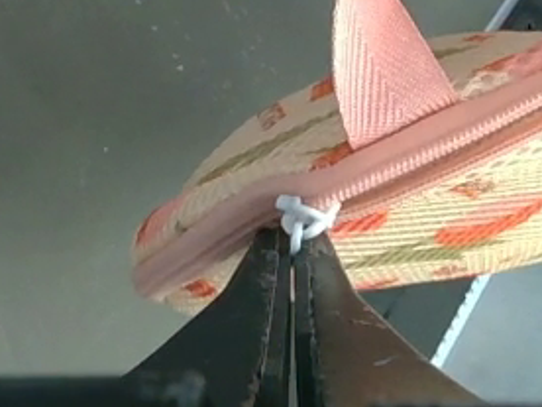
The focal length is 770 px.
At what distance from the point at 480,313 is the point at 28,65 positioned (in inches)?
13.96

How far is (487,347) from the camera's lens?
539 millimetres

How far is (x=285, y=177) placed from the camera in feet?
0.445

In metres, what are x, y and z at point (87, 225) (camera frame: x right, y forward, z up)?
(-0.077, 0.326, -0.009)

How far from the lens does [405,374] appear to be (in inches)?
3.21

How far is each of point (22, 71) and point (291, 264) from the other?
21.6 centimetres

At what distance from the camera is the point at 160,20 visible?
34.7 cm

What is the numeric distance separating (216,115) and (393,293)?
166 mm

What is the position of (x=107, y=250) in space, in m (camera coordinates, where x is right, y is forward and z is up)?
(-0.070, 0.333, -0.020)

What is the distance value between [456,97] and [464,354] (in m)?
0.407

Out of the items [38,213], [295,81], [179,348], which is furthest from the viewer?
[295,81]

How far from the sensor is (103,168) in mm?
331

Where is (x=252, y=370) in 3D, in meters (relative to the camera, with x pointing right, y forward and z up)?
(-0.002, 0.081, -0.017)

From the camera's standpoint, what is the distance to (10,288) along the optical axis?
30.4 cm

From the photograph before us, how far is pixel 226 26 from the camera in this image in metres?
0.373

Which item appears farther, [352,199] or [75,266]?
[75,266]

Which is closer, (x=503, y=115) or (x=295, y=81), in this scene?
(x=503, y=115)

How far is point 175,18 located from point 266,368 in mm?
292

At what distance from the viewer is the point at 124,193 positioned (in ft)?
1.109

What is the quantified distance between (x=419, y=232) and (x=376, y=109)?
0.134 feet

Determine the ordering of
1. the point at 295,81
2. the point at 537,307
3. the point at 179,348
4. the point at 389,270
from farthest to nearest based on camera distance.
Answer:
the point at 537,307 → the point at 295,81 → the point at 389,270 → the point at 179,348

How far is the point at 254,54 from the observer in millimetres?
387

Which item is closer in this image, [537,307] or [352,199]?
[352,199]
